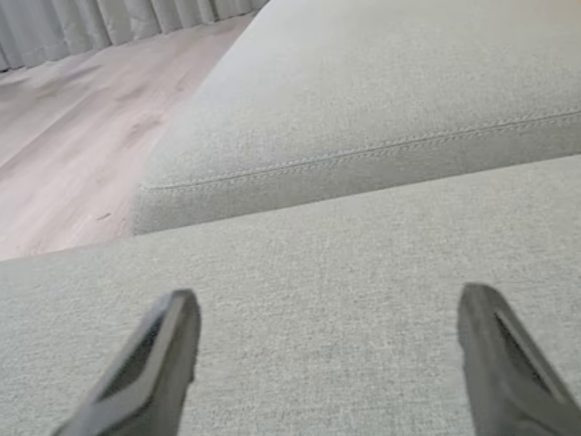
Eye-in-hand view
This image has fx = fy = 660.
lens-to-surface at [170, 9] distance	3651 millimetres.
the surface at [222, 410] z-depth	246 millimetres.
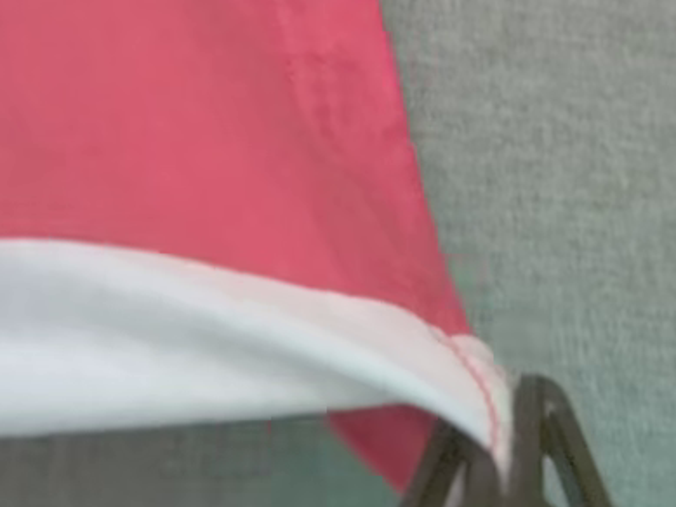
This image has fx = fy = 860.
lens-to-surface at [254, 450] distance	131 millimetres.
the surface at [657, 125] z-depth	161 millimetres.
